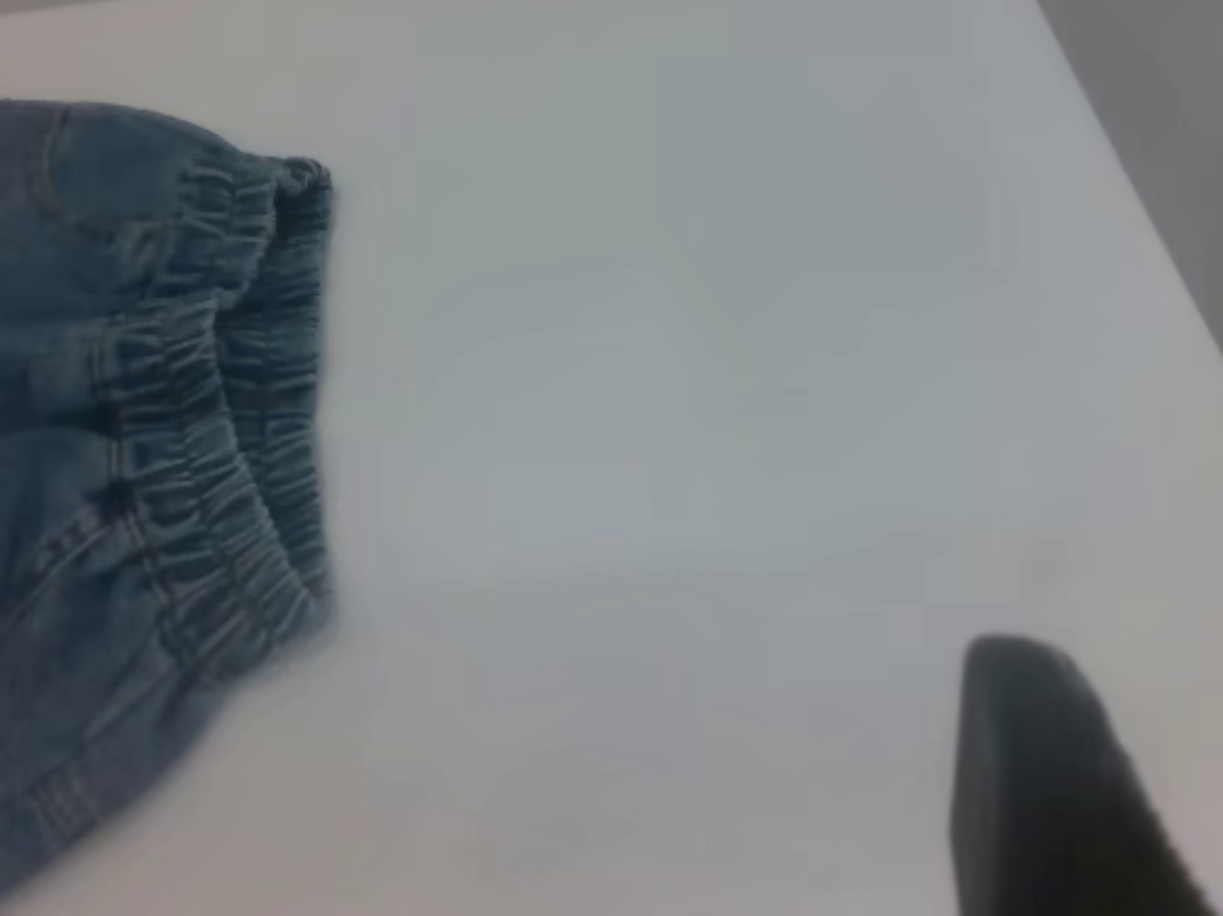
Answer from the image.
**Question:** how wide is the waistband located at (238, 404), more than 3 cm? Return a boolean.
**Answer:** true

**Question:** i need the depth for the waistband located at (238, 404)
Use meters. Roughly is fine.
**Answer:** 0.55

